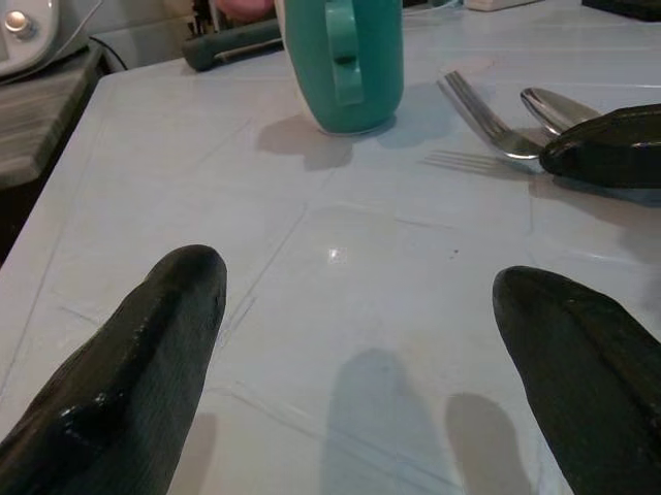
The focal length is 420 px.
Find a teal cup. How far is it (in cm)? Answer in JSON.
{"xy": [343, 43], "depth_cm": 23.3}
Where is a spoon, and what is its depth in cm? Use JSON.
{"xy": [559, 112], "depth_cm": 23.2}
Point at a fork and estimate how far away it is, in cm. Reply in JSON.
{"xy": [499, 136], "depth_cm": 25.0}
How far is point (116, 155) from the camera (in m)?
0.327
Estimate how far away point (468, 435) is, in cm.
11.7
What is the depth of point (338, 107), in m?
0.270
